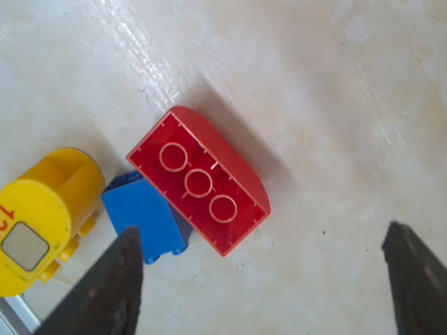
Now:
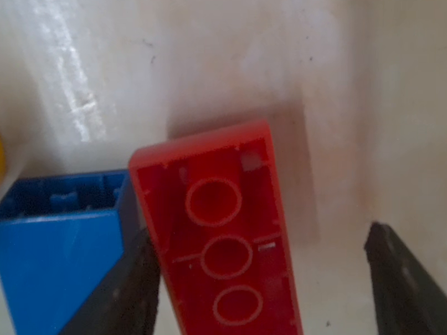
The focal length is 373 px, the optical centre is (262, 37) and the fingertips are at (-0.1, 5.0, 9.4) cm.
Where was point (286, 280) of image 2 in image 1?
[242, 188]
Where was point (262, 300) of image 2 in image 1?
[234, 201]
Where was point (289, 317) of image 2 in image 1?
[253, 202]
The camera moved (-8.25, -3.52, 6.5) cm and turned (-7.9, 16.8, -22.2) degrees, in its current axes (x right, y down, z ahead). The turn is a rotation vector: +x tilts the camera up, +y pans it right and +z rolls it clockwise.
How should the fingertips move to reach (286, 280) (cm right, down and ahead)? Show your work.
In image 1: (242, 188)
Lens distortion: small
Without the rotation = (242, 188) rotated by (7.9, -16.8, 22.2) degrees = (84, 101)
Shift in x = 84 − 286 = -202 px
Pixels from centre = 84 − 262 = -178 px
Depth = (focal length × move right − pixels from centre × move ahead) / shift = (373 × (-8.25) − (-178) × 6.5) / (-202) = (-3077.25 − (-1157)) / (-202) = -1920.25 / (-202) = 9.5 cm
Right of the camera ≈ 0.6 cm
Down from the camera ≈ 5.8 cm
From the fingertips = (right, down, depth) − fingertips = (0.6, 5.8, 9.5) − (-0.1, 5.0, 9.4) = (0.7, 0.8, 0.1) cm
Between the fingers? yes
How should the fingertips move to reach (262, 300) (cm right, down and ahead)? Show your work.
In image 1: (234, 201)
Lens distortion: small
Without the rotation = (234, 201) rotated by (7.9, -16.8, 22.2) degrees = (70, 111)
Shift in x = 70 − 262 = -192 px
Pixels from centre = 70 − 262 = -192 px
Depth = (focal length × move right − pixels from centre × move ahead) / shift = (373 × (-8.25) − (-192) × 6.5) / (-192) = (-3077.25 − (-1248)) / (-192) = -1829.25 / (-192) = 9.5 cm
Right of the camera ≈ 0.0 cm
Down from the camera ≈ 6.3 cm
From the fingertips = (right, down, depth) − fingertips = (0.0, 6.3, 9.5) − (-0.1, 5.0, 9.4) = (0.1, 1.3, 0.1) cm
Between the fingers? maybe
